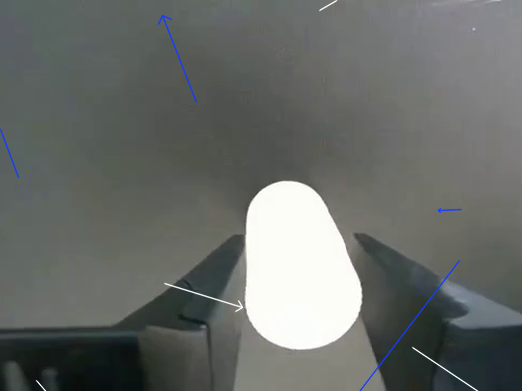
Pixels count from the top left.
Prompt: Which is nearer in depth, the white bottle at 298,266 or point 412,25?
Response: white bottle at 298,266

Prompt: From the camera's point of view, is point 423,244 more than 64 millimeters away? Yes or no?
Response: Yes.

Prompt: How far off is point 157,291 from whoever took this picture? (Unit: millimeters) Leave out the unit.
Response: 158

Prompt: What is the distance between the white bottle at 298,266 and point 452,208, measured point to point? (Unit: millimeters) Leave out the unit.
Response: 93

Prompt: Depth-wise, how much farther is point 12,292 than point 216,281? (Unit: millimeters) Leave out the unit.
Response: 81

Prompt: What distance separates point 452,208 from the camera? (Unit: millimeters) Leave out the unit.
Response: 149

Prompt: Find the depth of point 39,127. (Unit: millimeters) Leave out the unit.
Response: 135

